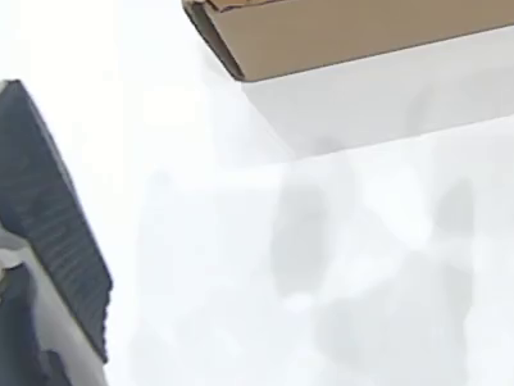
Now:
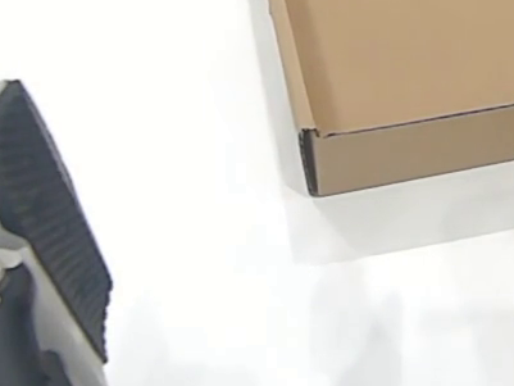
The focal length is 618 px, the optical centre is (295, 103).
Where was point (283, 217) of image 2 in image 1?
[210, 107]
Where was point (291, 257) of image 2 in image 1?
[213, 162]
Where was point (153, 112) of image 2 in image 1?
out of view
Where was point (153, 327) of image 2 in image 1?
hidden
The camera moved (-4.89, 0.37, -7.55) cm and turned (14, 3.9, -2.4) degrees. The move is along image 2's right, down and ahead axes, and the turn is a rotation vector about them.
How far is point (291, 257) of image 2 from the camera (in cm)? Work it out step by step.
In image 1: (213, 162)
Lens distortion: small
With the camera's turn undone = (213, 162) rotated by (-14, -3.9, 2.4) degrees = (158, 318)
Shift in x = 158 - 291 = -133 px
Pixels from centre = 158 - 295 = -137 px
Depth = (focal length * move right - pixels from centre * move ahead) / shift = (618 * (-4.89) - (-137) * (-7.55)) / (-133) = (-3022.02 - 1034.35) / (-133) = -4056.37 / (-133) = 30.5 cm
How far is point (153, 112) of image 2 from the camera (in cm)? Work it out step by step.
In image 1: out of view, so can't triangulate
Depth by eye ≈ 35.3 cm
